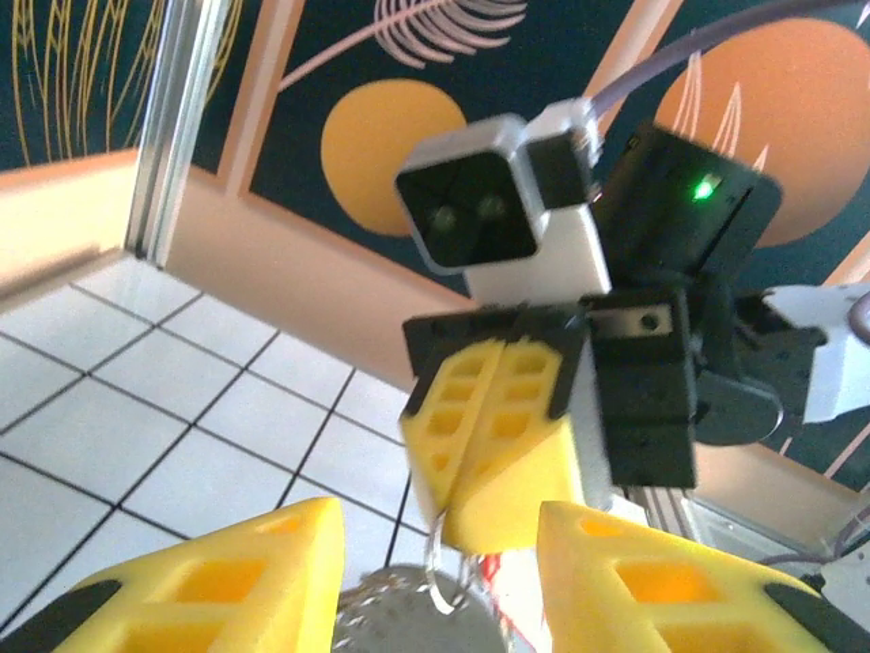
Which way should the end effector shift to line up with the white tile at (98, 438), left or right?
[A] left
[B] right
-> [A] left
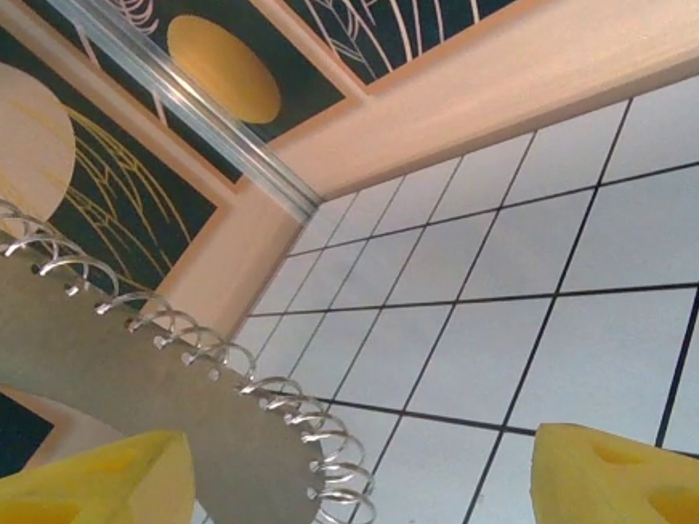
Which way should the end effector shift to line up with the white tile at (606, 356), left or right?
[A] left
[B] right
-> [B] right
